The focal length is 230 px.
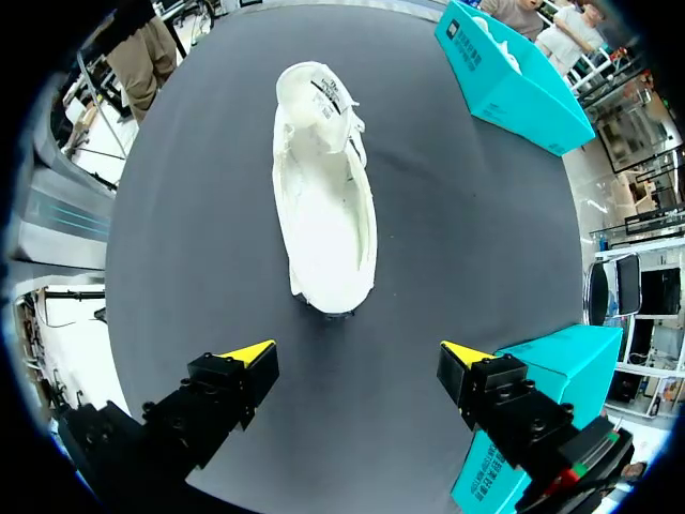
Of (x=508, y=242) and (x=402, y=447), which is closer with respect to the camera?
(x=402, y=447)

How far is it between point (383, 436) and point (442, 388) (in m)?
0.11

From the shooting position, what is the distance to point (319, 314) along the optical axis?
0.815 ft

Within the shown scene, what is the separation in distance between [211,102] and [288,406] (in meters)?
0.48

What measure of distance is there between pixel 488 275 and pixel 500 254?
1.63 inches

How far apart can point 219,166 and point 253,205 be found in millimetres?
85

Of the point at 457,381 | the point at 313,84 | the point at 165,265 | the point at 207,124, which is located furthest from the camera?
the point at 207,124

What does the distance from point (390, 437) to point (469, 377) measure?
266 mm

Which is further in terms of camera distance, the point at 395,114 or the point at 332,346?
the point at 395,114

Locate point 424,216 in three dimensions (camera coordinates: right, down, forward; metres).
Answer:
(0.083, -0.060, 0.276)

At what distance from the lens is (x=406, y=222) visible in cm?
27.1

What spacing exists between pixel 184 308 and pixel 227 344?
0.251ft

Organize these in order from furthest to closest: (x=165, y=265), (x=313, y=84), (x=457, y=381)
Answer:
(x=165, y=265) → (x=313, y=84) → (x=457, y=381)

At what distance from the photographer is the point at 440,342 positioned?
0.27 meters

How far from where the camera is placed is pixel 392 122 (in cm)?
28.2

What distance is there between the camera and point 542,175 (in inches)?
12.85

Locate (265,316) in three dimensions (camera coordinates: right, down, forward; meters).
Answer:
(-0.108, 0.061, 0.240)

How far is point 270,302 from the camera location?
24.1 centimetres

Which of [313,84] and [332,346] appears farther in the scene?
[332,346]

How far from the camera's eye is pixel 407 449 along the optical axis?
249 millimetres

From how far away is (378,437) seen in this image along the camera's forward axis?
24.5 centimetres

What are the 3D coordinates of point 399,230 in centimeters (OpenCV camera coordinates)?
(4.9, -4.0, 26.9)

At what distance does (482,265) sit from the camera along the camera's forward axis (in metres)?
0.28
